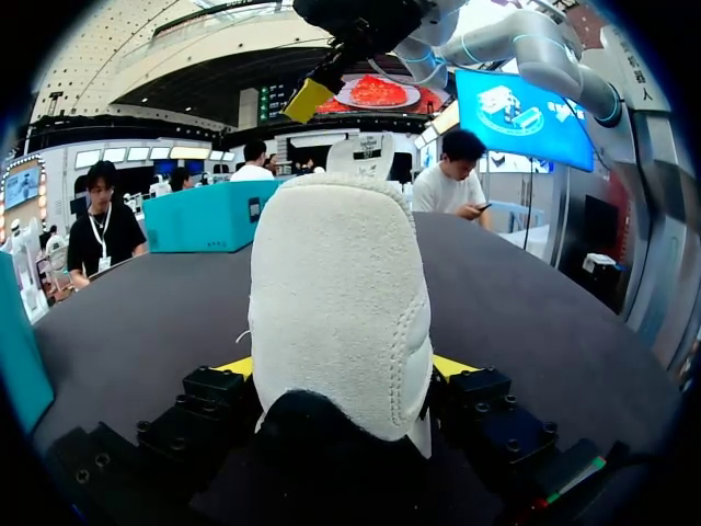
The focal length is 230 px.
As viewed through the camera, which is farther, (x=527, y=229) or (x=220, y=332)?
(x=527, y=229)

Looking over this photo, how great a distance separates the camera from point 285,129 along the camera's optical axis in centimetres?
611.2

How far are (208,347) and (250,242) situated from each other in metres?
0.351

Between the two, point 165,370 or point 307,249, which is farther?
point 165,370

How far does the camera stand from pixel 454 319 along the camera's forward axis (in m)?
0.206

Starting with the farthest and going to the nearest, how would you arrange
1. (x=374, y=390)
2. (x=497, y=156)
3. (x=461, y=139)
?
1. (x=497, y=156)
2. (x=461, y=139)
3. (x=374, y=390)

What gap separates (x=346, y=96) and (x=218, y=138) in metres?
4.363

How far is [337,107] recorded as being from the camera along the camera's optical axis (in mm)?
5630

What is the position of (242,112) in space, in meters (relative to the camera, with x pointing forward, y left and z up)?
(5.596, 3.372, 4.984)

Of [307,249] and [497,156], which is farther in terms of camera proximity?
[497,156]

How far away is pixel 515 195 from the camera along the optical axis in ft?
9.838

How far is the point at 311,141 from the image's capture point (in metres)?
6.252

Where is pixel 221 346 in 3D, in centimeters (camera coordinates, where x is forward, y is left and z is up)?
(16.6, 10.6, -6.6)

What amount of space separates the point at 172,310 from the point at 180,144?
7544 millimetres

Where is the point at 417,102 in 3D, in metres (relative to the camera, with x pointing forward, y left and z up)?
(5.161, -1.987, 4.741)

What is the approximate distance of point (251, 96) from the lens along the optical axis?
17.692 feet

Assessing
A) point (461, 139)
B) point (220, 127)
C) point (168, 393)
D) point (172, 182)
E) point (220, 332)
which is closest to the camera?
point (168, 393)

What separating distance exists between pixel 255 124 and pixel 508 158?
22.655 feet

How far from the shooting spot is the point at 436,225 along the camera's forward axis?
0.673m

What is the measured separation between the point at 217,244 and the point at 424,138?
7088 mm

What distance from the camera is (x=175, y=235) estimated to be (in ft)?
1.363

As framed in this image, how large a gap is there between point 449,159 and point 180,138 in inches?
289.32

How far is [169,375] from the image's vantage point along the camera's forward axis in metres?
0.124
